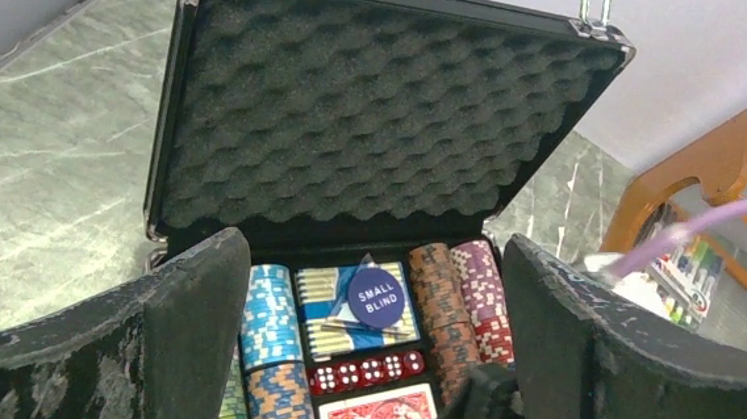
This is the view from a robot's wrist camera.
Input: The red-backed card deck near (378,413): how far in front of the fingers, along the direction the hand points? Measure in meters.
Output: About 0.042 m.
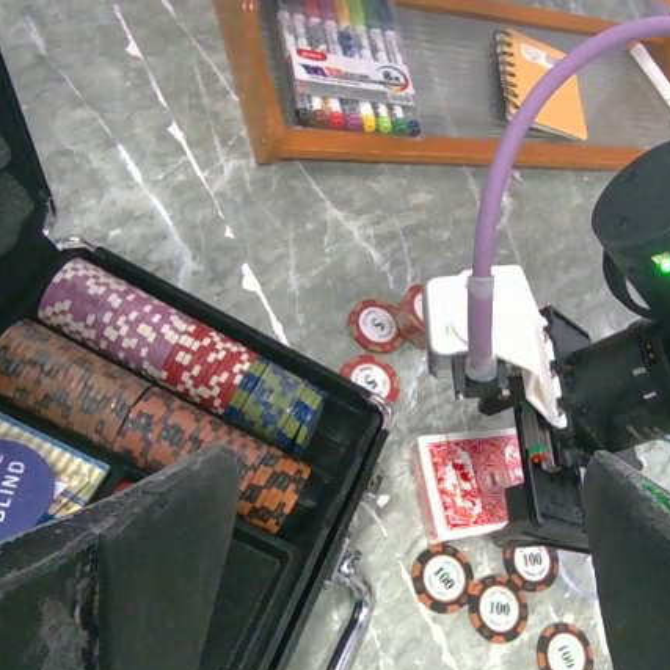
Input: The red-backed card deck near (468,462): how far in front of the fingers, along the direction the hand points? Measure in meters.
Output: About 0.148 m.
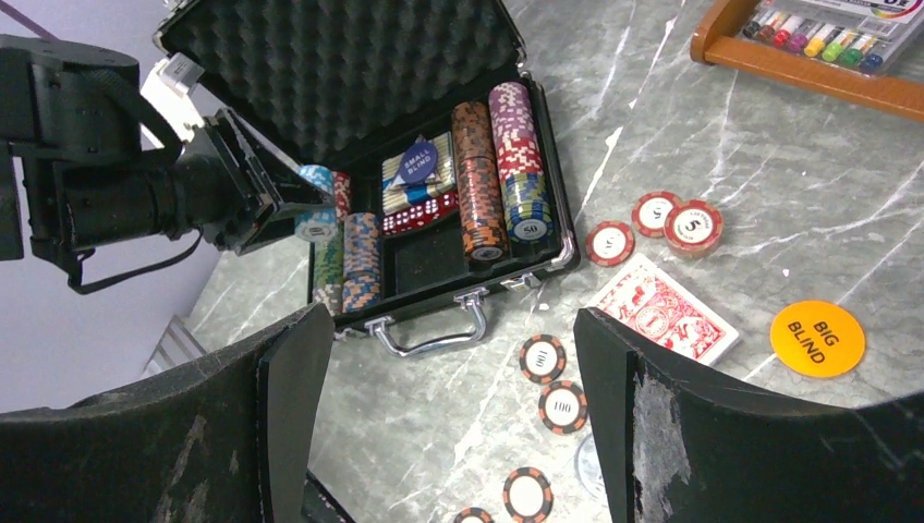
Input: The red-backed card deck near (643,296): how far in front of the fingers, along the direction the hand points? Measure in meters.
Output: About 0.121 m.
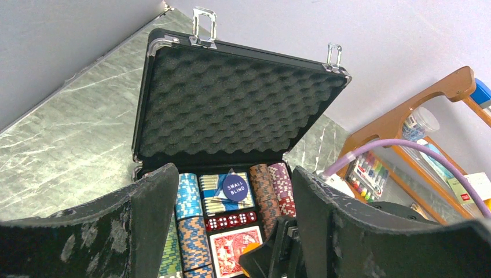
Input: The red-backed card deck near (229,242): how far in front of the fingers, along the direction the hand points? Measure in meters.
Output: About 0.043 m.
